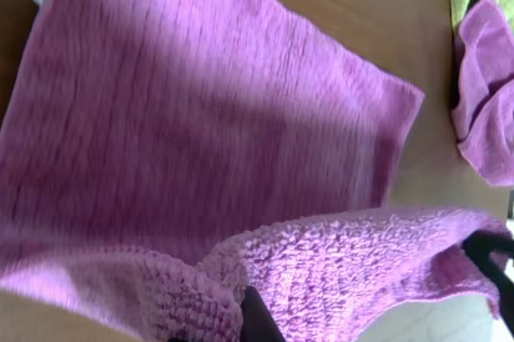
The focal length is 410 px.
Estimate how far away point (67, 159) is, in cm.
15.5
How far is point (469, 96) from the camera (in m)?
0.48
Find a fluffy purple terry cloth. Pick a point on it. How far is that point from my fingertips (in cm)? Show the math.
Where the fingertips would meet: at (221, 305), depth ≈ 9.5 cm
Fluffy purple terry cloth: at (500, 61), depth ≈ 48.5 cm
Forward = object depth - fingertip depth = 48.5 - 9.5 = 39.0 cm
Right of the fingertips ≈ 33.3 cm
Down from the fingertips ≈ -15.4 cm
Straight-line distance = sqrt(forward^2 + right^2 + down^2) = sqrt(39.0^2 + 33.3^2 + (-15.4)^2) = 53.5 cm
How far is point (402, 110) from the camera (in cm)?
35.5
